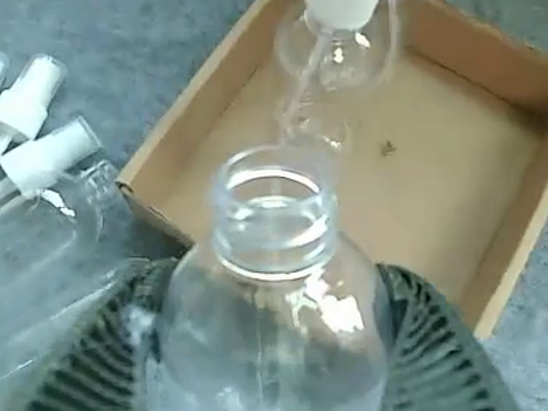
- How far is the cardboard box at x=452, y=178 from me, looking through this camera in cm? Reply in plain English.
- Its depth is about 29 cm.
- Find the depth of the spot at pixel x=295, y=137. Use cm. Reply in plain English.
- Maybe 30 cm.
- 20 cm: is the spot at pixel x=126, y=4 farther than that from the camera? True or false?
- true
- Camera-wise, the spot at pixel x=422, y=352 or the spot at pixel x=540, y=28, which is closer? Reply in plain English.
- The spot at pixel x=422, y=352, by the look of it.
